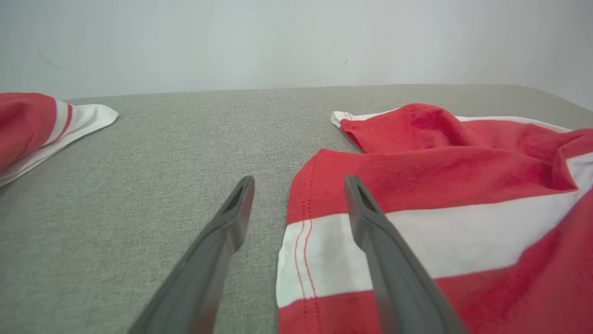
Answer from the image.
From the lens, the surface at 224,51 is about 43.9 centimetres away.
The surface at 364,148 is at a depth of 19.5 centimetres.
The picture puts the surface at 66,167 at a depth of 17.1 centimetres.
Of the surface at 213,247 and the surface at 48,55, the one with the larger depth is the surface at 48,55.
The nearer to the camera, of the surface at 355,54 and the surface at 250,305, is the surface at 250,305.
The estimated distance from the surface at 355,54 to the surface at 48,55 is 59.1 centimetres.
